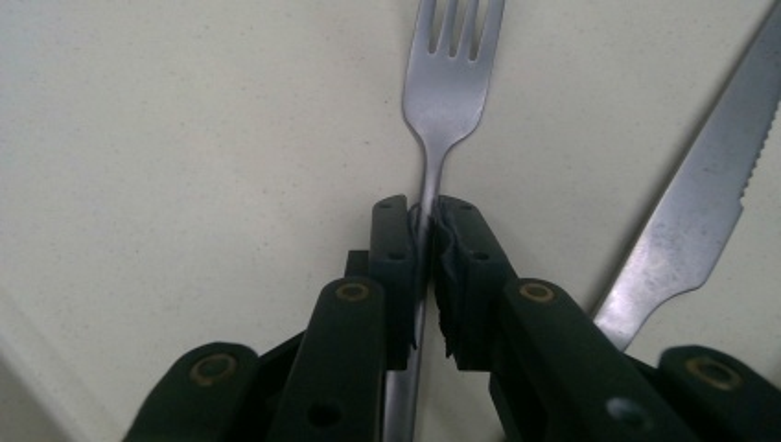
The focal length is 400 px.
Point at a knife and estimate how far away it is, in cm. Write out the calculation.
Pixel: (687, 236)
Endpoints: (680, 166), (740, 199)
Span in the image = sqrt((740 - 680)^2 + (199 - 166)^2) = 68 px
Actual span: about 1.8 cm
Distance = focal length * actual span / span in the image = 400 * 1.8 / 68 = 10.6 cm
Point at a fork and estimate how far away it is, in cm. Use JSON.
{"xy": [442, 83], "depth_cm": 11.4}
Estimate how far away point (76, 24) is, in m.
0.119
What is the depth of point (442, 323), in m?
0.088
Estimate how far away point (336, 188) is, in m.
0.114
